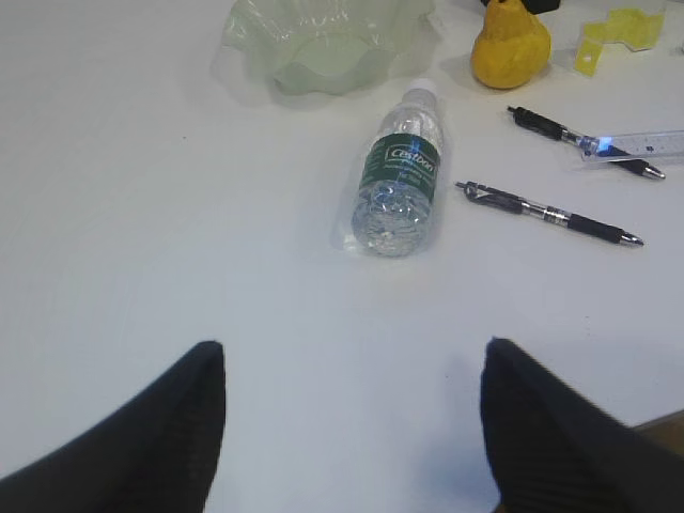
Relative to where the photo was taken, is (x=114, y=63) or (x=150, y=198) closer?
(x=150, y=198)

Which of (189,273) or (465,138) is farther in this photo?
(465,138)

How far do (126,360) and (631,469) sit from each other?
37.7cm

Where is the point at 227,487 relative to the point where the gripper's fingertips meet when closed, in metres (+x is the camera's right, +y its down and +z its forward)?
(-0.073, 0.121, 0.204)

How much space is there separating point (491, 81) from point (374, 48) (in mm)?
134

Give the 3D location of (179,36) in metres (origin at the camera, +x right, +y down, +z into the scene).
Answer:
(-0.204, -0.252, 0.660)

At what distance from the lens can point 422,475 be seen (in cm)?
31.6

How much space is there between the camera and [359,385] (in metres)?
0.354

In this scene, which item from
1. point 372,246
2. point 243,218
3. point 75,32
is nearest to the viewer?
point 372,246

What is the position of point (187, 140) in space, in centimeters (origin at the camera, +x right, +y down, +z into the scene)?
(-15.7, -10.0, 53.5)

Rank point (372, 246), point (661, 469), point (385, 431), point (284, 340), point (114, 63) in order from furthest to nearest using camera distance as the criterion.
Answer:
point (114, 63) → point (372, 246) → point (284, 340) → point (385, 431) → point (661, 469)

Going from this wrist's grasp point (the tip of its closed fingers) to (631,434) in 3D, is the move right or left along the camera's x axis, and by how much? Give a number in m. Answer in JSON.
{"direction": "right", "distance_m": 0.041}

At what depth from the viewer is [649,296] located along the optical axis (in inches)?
14.54

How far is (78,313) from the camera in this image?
417mm

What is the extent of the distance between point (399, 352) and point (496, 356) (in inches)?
10.39

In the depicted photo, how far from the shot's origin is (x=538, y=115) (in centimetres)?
48.7

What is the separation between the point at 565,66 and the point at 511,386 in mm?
523

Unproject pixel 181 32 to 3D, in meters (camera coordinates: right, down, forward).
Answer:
(-0.203, -0.259, 0.665)

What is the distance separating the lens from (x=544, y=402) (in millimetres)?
89

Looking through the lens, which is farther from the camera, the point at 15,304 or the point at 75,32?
the point at 75,32

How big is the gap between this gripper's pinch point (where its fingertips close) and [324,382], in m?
0.248

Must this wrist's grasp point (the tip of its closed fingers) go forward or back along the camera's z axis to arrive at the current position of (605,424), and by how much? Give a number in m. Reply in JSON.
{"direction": "back", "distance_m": 0.038}

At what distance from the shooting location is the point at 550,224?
41.8 cm

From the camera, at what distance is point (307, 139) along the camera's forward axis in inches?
20.33

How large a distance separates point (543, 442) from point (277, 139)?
18.28 inches

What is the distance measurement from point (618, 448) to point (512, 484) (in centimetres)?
3.1

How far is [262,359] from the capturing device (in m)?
0.375
